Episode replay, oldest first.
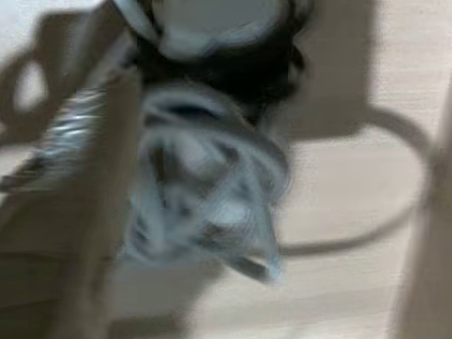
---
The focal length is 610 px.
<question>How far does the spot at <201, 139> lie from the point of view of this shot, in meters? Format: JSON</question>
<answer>{"estimate_m": 0.162}</answer>
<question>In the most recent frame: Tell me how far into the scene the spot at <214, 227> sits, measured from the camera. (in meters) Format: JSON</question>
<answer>{"estimate_m": 0.193}</answer>
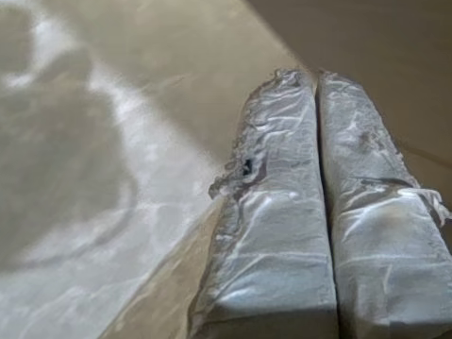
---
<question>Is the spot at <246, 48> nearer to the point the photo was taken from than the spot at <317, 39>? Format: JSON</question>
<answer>{"estimate": false}</answer>
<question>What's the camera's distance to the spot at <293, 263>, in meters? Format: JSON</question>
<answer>{"estimate_m": 0.082}</answer>
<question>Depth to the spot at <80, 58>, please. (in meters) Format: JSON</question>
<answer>{"estimate_m": 0.487}</answer>
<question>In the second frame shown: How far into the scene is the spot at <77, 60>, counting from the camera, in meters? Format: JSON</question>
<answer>{"estimate_m": 0.486}</answer>
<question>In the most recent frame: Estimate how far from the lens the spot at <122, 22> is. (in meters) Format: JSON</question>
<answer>{"estimate_m": 0.492}</answer>
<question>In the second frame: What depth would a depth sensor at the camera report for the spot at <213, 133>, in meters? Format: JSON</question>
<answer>{"estimate_m": 0.549}</answer>
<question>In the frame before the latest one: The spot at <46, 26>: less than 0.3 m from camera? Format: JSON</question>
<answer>{"estimate": true}</answer>
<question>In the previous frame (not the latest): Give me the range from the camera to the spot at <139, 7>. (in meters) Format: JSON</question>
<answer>{"estimate_m": 0.166}</answer>
